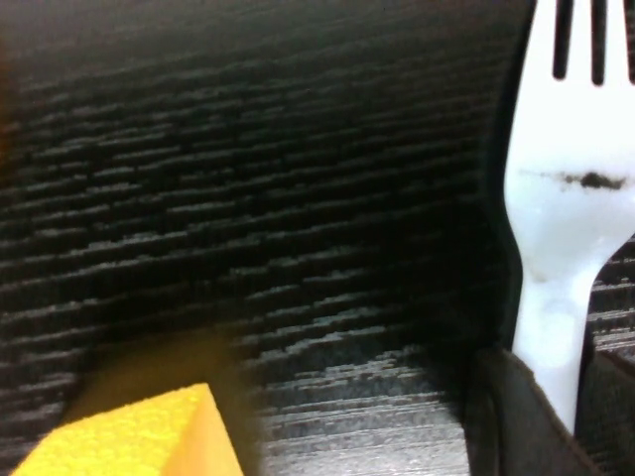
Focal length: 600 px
The estimated depth of point 341,87 from the camera is 0.110 m.
Measured point to point, point 616,68 and point 118,365 are 0.110 m apart.
Point 152,108 has a depth from the camera of 0.112 m.
The camera's distance to point 616,68 comes out to 0.107 m.
